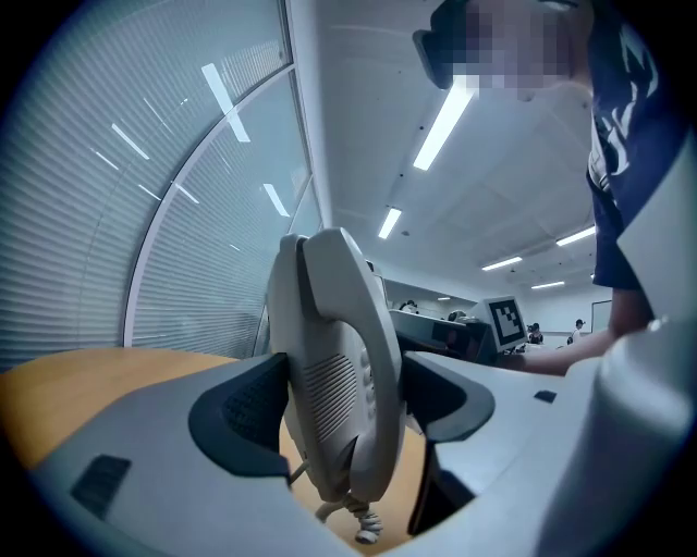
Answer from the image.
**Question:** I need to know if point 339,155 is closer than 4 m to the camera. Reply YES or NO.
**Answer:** YES

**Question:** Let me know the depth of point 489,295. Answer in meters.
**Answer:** 4.92

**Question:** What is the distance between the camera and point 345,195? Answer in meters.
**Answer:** 3.75

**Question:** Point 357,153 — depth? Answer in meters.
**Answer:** 2.52

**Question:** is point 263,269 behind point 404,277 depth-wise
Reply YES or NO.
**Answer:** NO

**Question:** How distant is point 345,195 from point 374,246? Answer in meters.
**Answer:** 1.74

